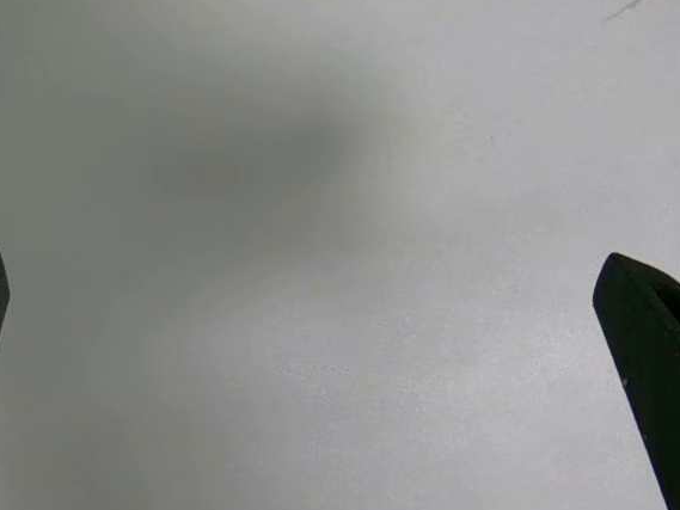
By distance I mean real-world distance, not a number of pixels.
point-to-point distance the spot at pixel column 432, row 121–the spot at pixel column 644, row 128 - 0.061m
depth reading for the spot at pixel column 62, row 243 - 0.233m
the spot at pixel column 291, row 342 z distance from camera - 0.244m
